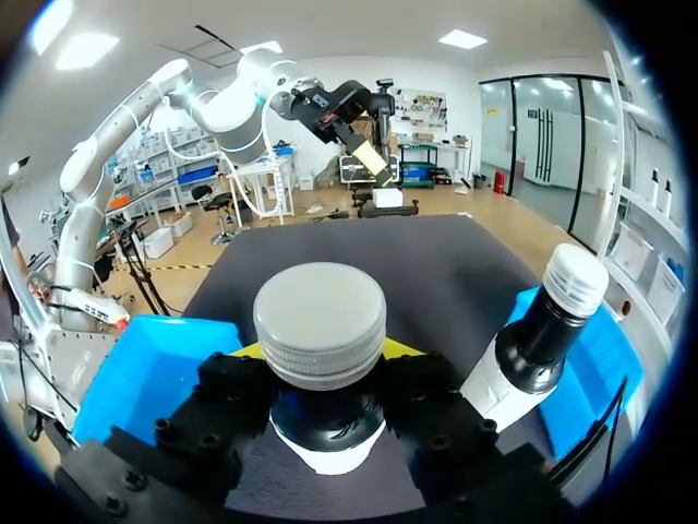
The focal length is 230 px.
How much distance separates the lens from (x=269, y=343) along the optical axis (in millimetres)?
70

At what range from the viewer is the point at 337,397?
77 millimetres

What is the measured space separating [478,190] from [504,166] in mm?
776

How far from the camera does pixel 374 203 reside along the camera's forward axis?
2442 mm

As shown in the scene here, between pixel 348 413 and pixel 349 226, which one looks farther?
pixel 349 226

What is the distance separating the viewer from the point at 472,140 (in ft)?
11.896

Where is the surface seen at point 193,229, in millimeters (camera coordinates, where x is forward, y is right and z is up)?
(2703, -1938, 349)

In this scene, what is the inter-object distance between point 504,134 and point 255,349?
4.738 metres

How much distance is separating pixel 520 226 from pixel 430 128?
98.70 inches

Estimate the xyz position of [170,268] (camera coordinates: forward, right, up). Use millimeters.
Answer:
(1909, -1680, -128)

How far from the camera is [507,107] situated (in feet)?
8.431

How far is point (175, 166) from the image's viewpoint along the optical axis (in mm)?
3459

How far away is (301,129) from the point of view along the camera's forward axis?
3542mm

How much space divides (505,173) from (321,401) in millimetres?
4673

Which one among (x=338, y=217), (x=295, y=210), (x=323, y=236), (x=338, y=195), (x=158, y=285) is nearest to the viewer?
(x=323, y=236)

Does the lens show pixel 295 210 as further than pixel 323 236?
Yes

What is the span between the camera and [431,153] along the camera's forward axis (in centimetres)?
362.9

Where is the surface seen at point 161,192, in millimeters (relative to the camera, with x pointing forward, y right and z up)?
(3498, -3453, 1245)

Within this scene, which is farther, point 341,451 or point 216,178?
point 216,178

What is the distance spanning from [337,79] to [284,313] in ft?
14.231

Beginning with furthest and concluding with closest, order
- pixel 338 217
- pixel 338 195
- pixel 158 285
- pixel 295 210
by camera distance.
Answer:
pixel 338 195 → pixel 295 210 → pixel 338 217 → pixel 158 285

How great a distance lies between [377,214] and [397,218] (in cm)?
182.0

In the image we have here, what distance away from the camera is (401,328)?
29.6 cm
